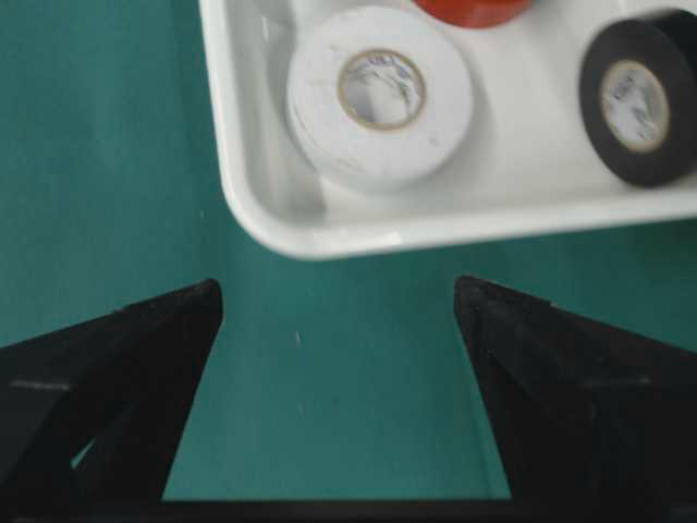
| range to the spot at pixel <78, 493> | 11 cm. |
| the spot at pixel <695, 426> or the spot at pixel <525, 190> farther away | The spot at pixel <525, 190>. |
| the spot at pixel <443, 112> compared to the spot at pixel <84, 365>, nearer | The spot at pixel <84, 365>. |
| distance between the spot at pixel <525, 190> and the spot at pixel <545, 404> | 22 cm. |
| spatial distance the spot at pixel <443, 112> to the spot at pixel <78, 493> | 22 cm. |
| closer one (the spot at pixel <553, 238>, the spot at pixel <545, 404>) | The spot at pixel <545, 404>. |
